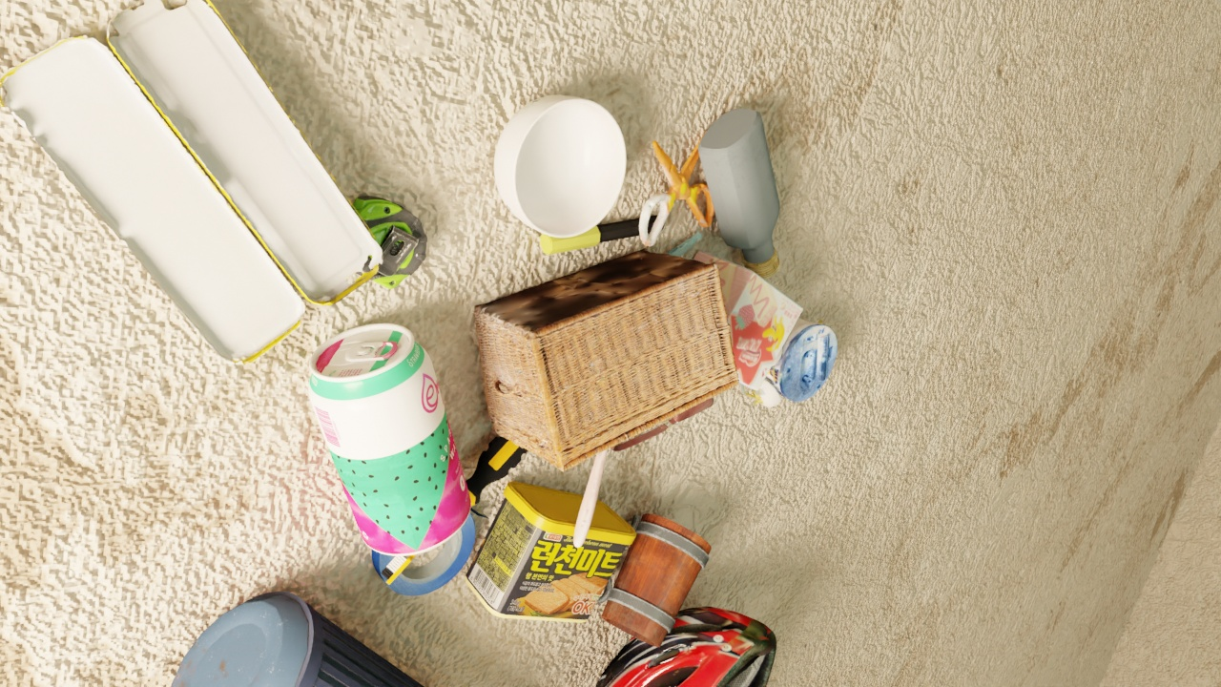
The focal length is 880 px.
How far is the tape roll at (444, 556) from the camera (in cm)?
75.2
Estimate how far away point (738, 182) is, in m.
0.79
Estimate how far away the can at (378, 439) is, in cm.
65.4
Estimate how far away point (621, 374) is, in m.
0.67
